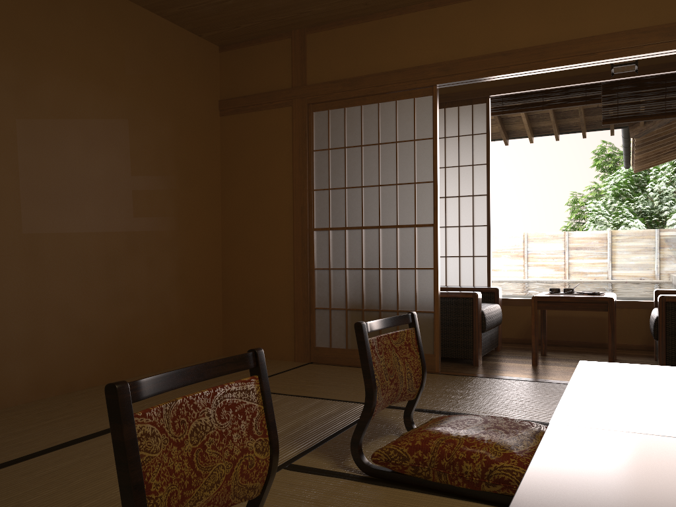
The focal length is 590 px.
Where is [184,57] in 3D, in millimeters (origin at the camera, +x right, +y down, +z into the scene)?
(-1143, -1550, 4360)

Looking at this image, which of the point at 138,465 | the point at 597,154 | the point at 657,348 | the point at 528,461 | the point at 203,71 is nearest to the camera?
the point at 138,465

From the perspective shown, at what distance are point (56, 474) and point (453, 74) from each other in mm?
3204

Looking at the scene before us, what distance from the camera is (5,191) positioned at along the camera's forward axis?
310 centimetres

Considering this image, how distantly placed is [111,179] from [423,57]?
2210 millimetres

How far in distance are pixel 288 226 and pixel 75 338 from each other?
1.70 m

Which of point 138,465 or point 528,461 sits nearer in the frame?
point 138,465

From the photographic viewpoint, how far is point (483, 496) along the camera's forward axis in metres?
1.85

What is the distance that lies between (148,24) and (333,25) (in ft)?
4.25

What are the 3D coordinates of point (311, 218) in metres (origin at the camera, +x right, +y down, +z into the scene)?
(-0.20, -0.35, 4.38)

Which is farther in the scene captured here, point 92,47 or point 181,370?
point 92,47

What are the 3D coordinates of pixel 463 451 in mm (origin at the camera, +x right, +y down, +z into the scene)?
(402, 600, 1880)

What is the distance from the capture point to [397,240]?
13.4ft

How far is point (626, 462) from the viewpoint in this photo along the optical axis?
1170 mm

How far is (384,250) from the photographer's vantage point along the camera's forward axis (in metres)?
7.76

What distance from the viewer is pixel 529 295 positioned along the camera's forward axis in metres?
6.78

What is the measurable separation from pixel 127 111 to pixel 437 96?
2.07m

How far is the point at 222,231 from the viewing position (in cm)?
474

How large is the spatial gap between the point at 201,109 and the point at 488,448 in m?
3.55

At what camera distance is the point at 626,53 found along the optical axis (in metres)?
3.41

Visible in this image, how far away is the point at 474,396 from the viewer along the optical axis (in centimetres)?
326

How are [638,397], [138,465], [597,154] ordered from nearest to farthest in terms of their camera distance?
[138,465] → [638,397] → [597,154]

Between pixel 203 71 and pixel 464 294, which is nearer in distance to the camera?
pixel 464 294
